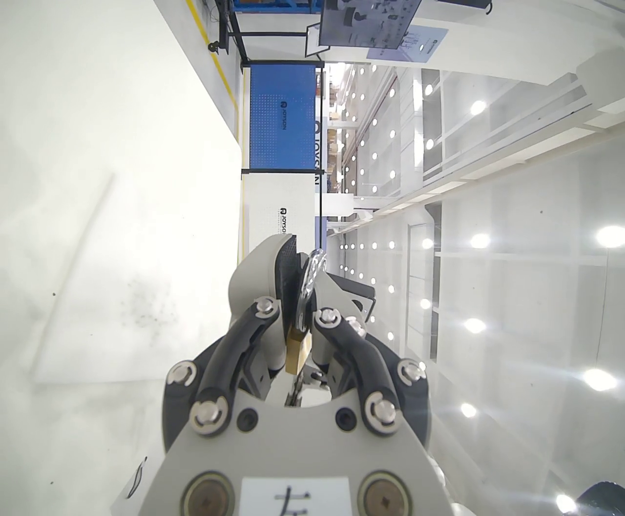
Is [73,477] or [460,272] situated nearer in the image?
[73,477]

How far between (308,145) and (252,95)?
103.2 centimetres

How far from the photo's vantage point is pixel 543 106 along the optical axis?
3122 millimetres

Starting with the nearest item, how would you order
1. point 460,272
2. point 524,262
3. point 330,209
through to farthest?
point 524,262 < point 460,272 < point 330,209

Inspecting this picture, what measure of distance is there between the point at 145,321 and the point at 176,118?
0.295 m

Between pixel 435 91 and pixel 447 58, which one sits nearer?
pixel 447 58

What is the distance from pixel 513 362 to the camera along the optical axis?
144.87 inches

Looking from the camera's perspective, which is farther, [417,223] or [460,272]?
[417,223]

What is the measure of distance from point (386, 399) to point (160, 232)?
0.346 metres

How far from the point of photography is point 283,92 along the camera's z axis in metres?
3.059

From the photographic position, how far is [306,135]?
3076 mm

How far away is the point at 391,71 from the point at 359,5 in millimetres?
4188

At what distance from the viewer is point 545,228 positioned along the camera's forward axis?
337.6 centimetres

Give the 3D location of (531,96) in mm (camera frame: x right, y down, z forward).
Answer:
(3515, -2486, 3239)

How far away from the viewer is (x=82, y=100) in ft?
0.603

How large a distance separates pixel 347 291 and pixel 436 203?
5.937 m

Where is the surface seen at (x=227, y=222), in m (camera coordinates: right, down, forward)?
(-0.204, -0.095, 0.624)

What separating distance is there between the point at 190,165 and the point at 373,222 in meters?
7.115

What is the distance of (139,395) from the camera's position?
0.284m

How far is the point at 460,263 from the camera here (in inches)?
181.01

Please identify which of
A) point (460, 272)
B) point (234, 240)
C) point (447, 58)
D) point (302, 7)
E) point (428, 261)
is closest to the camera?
point (234, 240)

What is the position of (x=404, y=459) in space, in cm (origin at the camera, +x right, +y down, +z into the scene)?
(2.4, 4.8, 5.3)

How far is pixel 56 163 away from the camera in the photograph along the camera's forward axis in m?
0.168
